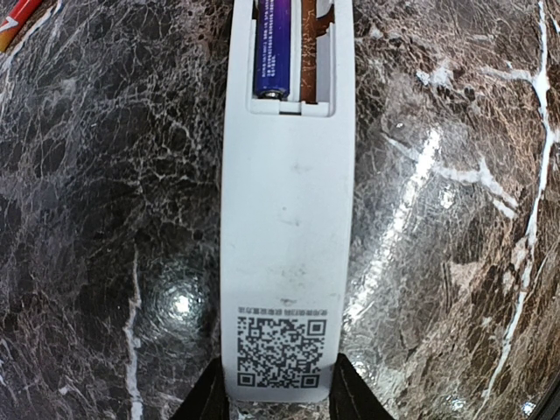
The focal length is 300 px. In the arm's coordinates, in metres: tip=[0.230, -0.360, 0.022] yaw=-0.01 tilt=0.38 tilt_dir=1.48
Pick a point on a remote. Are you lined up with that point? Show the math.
Remote: at (285, 219)
Going straight down, the gripper lands at: (279, 370)
Offset right in the picture ≈ 0.001 m
Offset up in the picture ≈ 0.053 m
Picture right, in the arm's axes = (cos(yaw), sin(yaw)) = (cos(-0.01), sin(-0.01)) = (1.000, -0.010)
Picture up, in the arm's axes = (-sin(yaw), cos(yaw)) = (0.010, 1.000)
Move = offset right × picture right + offset up × picture up = 0.001 × (1.000, -0.010) + 0.053 × (0.010, 1.000) = (0.002, 0.053) m
New position = tip + move = (0.230, -0.360) + (0.002, 0.053) = (0.232, -0.307) m
Length of the move = √(0.002² + 0.053²) = 0.053 m
Lined up (within 0.02 m)? 0.053 ≥ 0.02, so no
